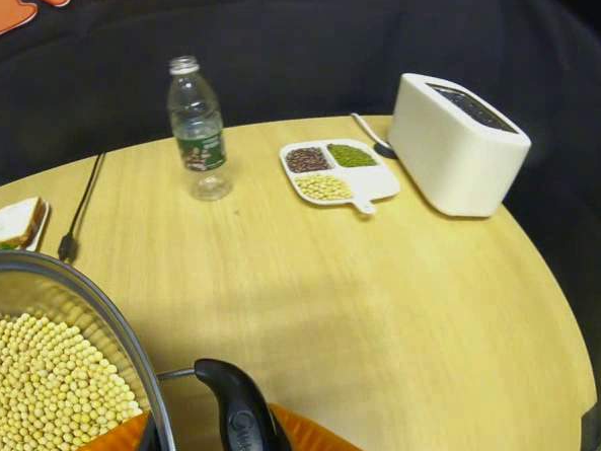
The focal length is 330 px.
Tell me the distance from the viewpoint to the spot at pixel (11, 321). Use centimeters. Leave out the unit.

15.0

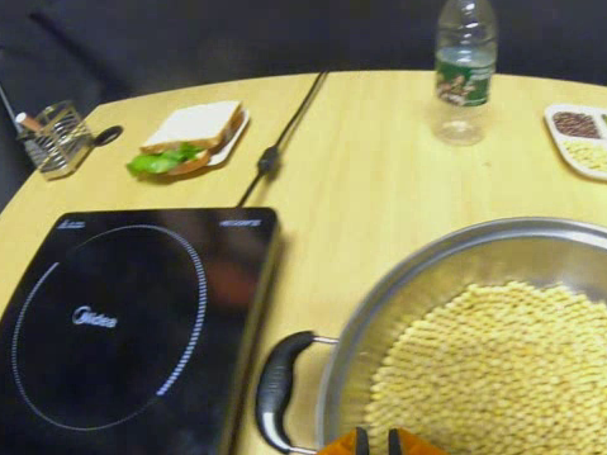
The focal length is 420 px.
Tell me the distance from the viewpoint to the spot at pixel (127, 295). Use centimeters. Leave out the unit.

29.3

